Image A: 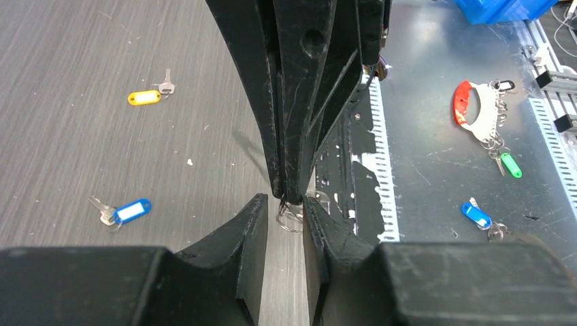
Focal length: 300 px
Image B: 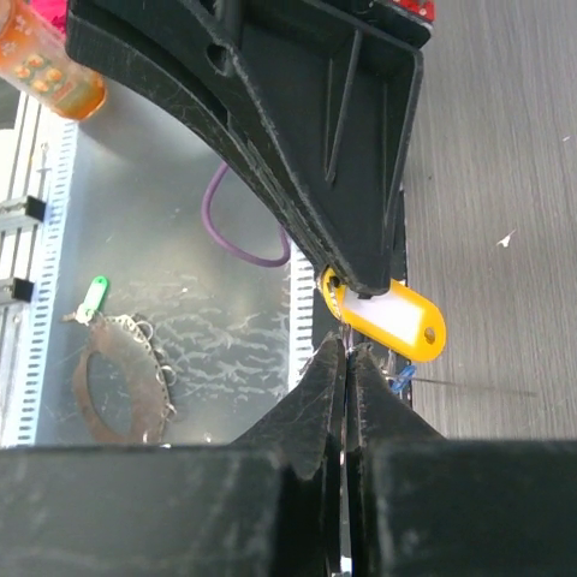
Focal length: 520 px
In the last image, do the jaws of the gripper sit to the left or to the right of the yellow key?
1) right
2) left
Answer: 2
